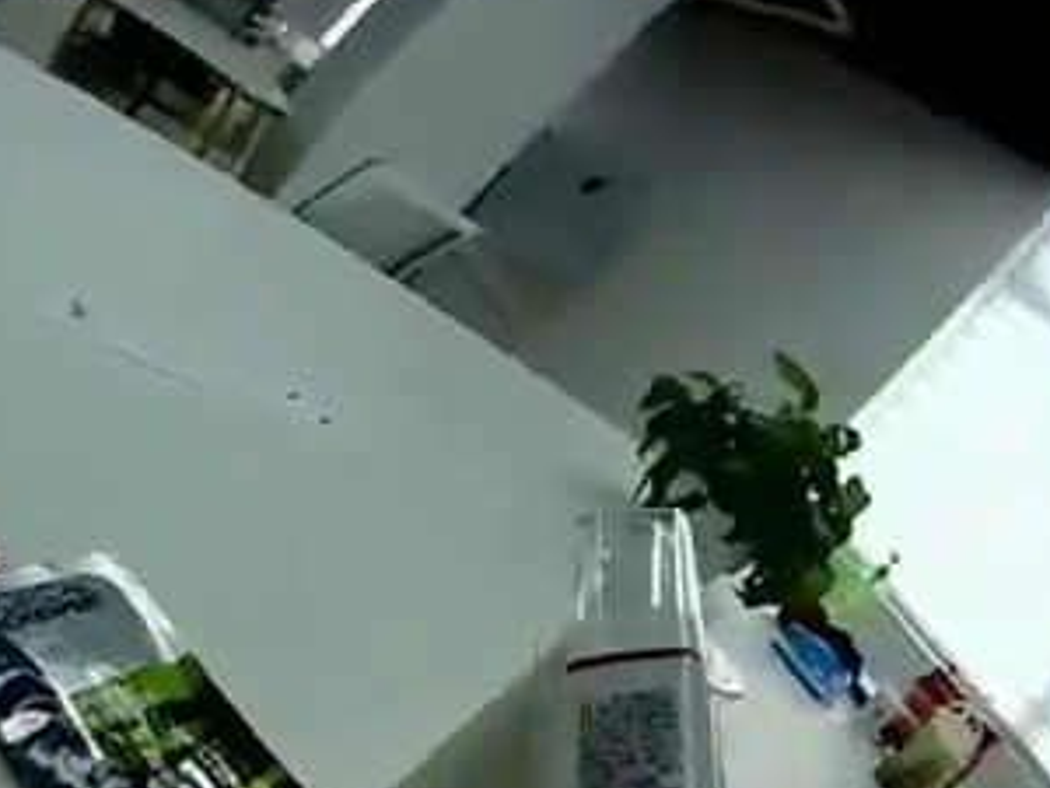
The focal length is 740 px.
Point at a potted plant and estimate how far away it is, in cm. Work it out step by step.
Pixel: (747, 471)
Edges: (659, 376), (840, 546)
Span in pixels = sqrt((840 - 659)^2 + (546 - 376)^2) = 248 px
True span: about 34.6 cm
Distance from the camera = focal length * true span / span in pixels = 740 * 34.6 / 248 = 103.2 cm
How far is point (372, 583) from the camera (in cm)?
45.9
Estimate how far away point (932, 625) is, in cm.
228.0
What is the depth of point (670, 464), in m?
1.001
